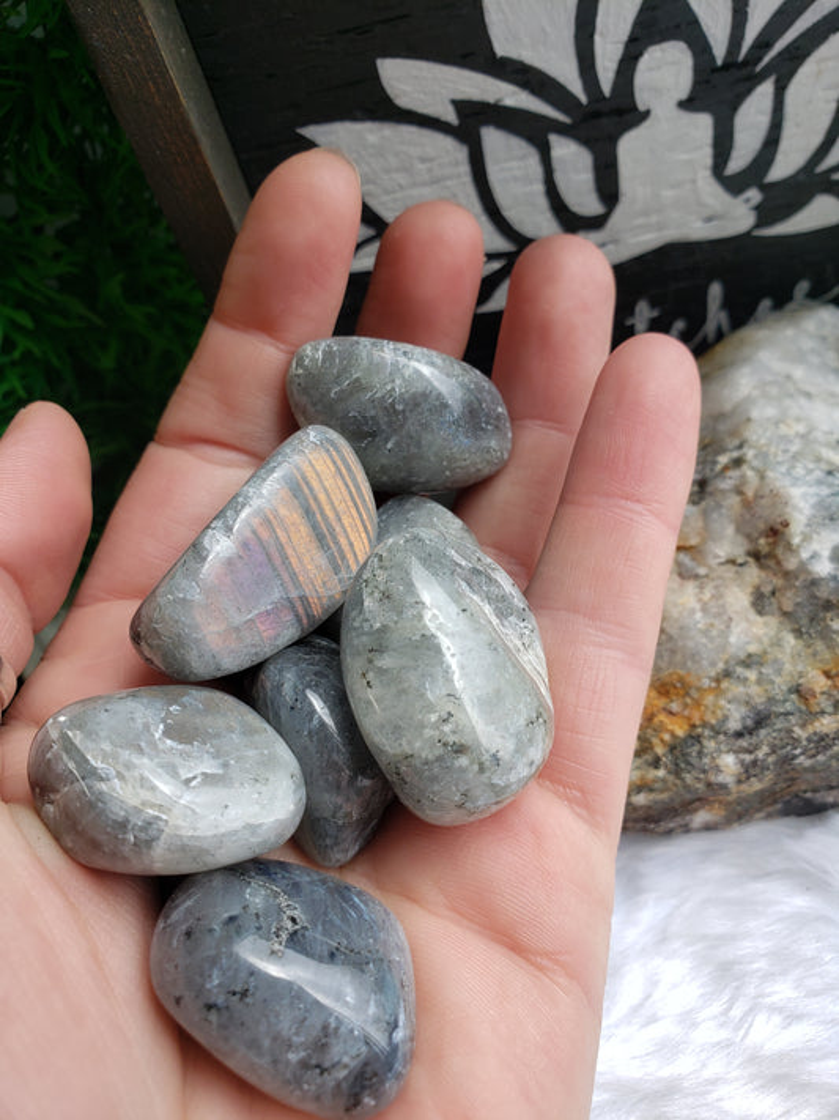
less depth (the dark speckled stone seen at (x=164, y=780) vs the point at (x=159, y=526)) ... dark speckled stone seen at (x=164, y=780)
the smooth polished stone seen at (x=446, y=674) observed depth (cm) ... 19.3
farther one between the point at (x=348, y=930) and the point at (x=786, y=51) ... point at (x=786, y=51)
